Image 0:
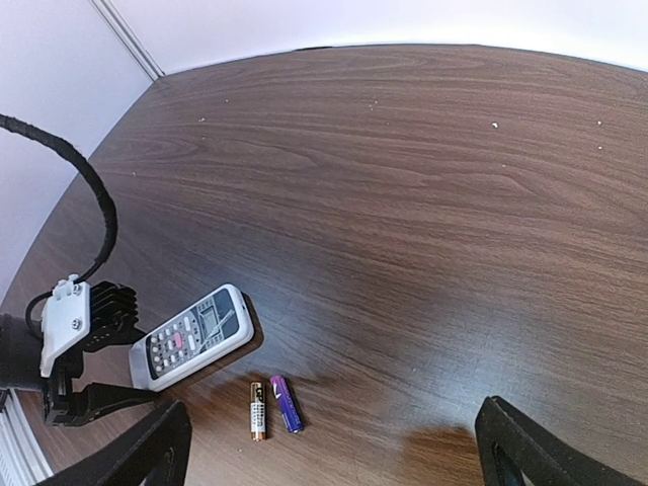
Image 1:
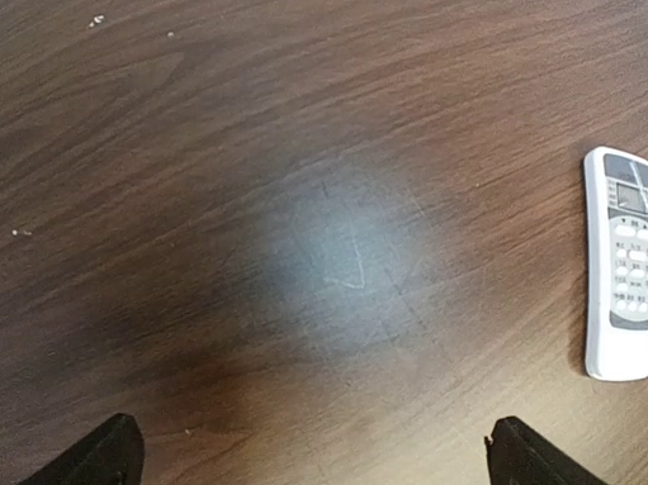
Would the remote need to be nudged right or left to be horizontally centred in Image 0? right
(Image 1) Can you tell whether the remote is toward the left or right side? right
